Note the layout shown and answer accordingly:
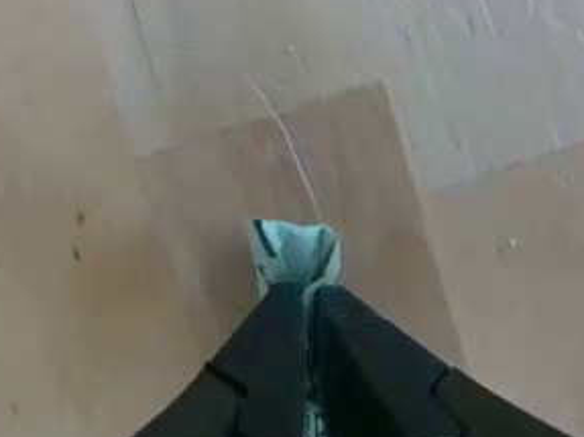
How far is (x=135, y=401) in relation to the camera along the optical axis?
0.115m

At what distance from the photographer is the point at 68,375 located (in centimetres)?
11.4

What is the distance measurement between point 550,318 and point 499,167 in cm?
2.8

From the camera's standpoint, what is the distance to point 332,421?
92 mm

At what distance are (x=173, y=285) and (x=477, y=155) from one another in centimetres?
5.5

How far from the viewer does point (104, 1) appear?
0.106 m

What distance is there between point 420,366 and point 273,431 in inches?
0.89

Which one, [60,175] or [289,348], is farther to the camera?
[60,175]

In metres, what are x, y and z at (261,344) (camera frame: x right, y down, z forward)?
(-0.004, 0.016, 0.082)

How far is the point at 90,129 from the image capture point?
10.9 centimetres

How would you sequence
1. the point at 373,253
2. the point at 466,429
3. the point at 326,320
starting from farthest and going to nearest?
the point at 373,253, the point at 326,320, the point at 466,429

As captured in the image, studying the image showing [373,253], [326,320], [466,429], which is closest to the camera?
[466,429]

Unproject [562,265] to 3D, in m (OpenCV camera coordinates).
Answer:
(0.046, 0.008, 0.114)

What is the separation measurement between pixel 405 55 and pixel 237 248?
0.042m

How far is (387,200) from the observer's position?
0.367 feet

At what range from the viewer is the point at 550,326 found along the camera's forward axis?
115 mm

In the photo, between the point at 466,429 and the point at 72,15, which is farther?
the point at 72,15

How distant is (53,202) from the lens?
0.110 metres

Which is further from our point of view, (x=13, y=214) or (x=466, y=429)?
(x=13, y=214)

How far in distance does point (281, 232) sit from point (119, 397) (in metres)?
0.041

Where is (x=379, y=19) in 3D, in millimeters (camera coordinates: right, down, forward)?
(14, -32, 108)

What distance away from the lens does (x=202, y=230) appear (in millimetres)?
111

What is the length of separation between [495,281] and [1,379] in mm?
87
